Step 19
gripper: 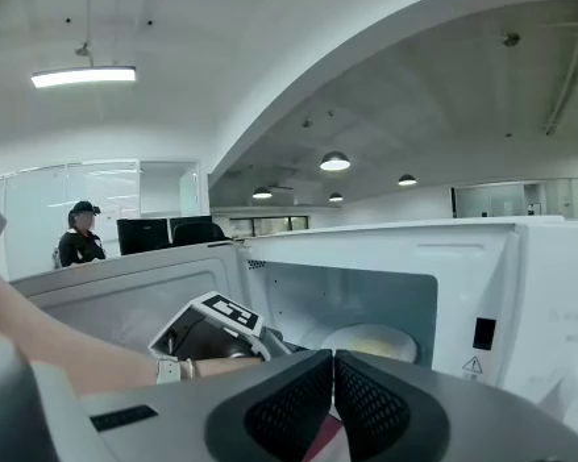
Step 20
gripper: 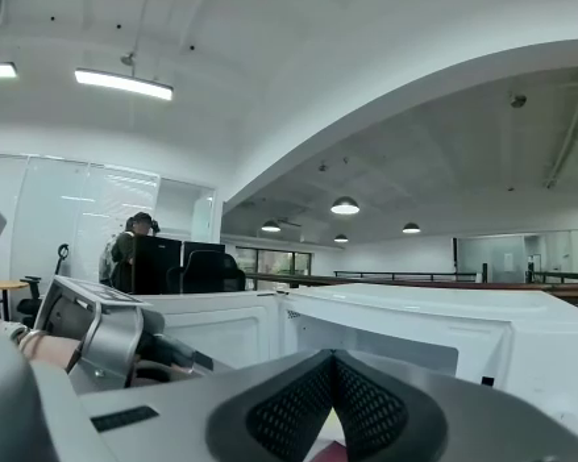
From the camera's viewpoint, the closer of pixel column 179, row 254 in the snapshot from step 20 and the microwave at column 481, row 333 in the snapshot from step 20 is the microwave at column 481, row 333 in the snapshot from step 20.
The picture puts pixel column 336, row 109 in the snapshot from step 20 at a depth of 145.2 cm.
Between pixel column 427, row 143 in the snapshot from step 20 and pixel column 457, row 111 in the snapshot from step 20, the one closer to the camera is pixel column 457, row 111 in the snapshot from step 20.
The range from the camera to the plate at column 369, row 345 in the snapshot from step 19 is 27.6 cm.
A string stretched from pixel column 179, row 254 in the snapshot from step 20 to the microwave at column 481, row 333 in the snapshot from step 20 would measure 179.7 cm.
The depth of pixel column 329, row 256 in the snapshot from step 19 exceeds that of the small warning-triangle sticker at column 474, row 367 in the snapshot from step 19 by 10.0 cm.
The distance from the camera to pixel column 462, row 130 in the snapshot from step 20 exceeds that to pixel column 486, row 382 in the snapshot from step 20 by 244.8 cm.
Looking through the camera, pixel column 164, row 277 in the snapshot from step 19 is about 25.9 cm away.
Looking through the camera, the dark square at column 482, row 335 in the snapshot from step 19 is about 7.5 cm away.
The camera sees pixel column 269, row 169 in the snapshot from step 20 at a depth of 227.1 cm.
